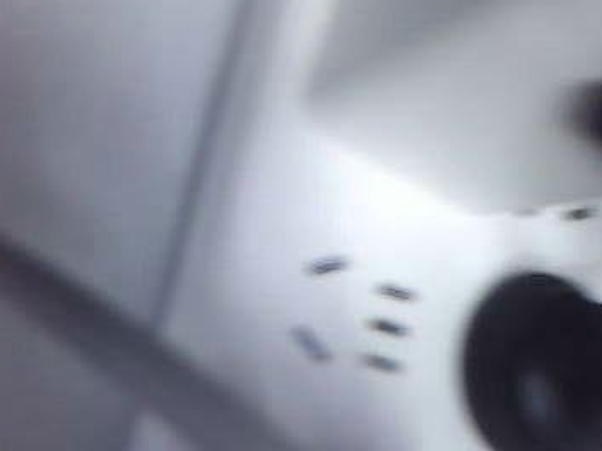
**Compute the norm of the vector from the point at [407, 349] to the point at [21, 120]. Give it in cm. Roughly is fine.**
It's about 7 cm.

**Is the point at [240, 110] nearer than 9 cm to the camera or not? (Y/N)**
N.

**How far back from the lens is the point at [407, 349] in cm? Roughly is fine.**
The depth is 13 cm.

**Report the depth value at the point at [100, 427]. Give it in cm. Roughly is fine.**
Its depth is about 13 cm.

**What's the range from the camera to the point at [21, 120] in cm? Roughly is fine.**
About 13 cm from the camera.

